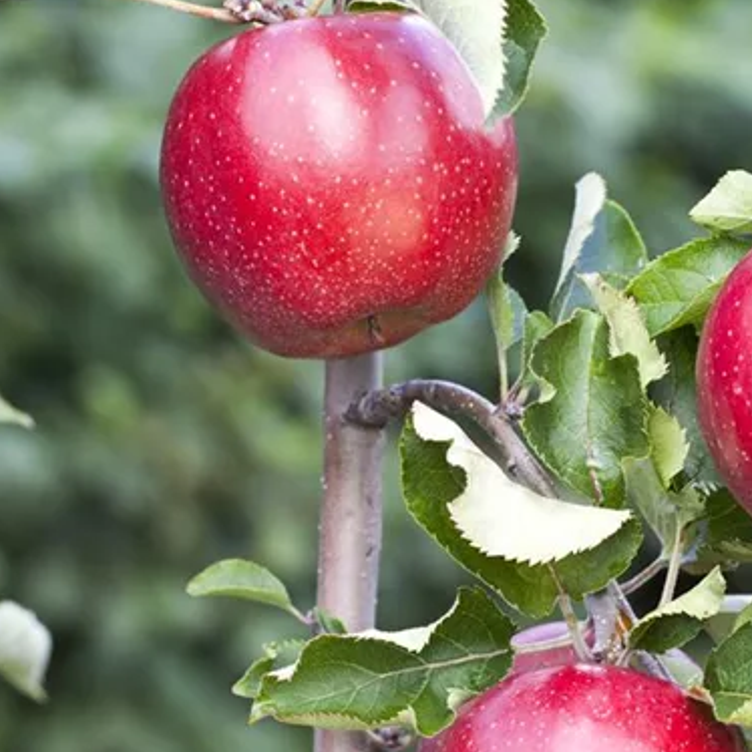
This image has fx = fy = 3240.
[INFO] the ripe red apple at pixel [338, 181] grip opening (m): 0.08
